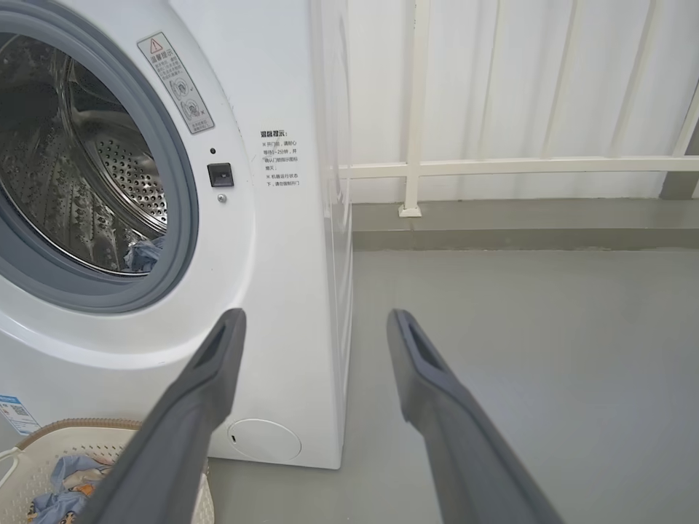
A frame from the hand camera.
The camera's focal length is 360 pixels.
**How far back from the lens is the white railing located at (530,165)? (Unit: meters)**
1.083 meters

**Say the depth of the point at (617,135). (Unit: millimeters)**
1074 millimeters

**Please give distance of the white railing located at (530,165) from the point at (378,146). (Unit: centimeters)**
43.6 centimeters

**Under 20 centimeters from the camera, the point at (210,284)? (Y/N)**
N

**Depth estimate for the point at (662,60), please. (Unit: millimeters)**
989 millimeters

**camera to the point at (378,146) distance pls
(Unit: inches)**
43.1 inches

